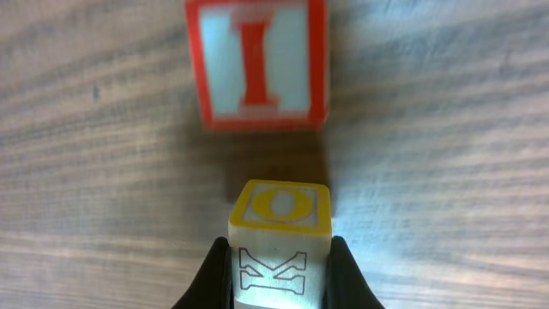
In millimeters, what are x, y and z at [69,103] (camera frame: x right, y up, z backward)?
(-77, 20, -104)

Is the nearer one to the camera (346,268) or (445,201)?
(346,268)

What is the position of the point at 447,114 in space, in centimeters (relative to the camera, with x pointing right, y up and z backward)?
(5.4, 1.3, -8.7)

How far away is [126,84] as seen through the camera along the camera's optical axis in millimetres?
98

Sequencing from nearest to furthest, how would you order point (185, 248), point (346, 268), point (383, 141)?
1. point (346, 268)
2. point (383, 141)
3. point (185, 248)

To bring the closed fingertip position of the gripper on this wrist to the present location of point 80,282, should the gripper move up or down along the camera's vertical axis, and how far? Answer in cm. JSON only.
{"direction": "down", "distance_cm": 3.3}

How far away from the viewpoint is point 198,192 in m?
0.111

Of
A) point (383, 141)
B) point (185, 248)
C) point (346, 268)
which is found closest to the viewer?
point (346, 268)

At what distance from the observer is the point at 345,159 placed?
98mm

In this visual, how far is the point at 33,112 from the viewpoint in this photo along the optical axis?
0.353 feet

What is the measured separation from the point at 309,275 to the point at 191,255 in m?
0.072

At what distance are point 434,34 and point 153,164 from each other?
4.15 inches

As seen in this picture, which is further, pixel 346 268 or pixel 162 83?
pixel 162 83

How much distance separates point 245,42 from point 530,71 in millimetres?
83

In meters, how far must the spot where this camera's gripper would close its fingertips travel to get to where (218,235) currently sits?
0.033

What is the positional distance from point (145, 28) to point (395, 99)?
8.3 centimetres

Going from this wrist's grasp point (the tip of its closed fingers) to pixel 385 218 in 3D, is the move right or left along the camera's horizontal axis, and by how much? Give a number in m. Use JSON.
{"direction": "right", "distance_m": 0.042}

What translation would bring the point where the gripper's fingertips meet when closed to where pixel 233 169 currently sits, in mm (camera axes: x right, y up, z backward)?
(-15, 28, -10)

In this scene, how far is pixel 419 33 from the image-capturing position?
0.262 feet

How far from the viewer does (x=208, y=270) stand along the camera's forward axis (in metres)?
0.069

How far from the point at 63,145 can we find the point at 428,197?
0.142 metres

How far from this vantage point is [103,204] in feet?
0.397

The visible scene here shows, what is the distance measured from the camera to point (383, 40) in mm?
82

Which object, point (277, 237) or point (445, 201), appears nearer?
point (277, 237)

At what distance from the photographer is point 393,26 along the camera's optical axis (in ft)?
0.263

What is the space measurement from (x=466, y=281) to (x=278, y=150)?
0.305ft

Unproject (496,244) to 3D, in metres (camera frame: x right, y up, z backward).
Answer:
(0.082, -0.033, -0.103)
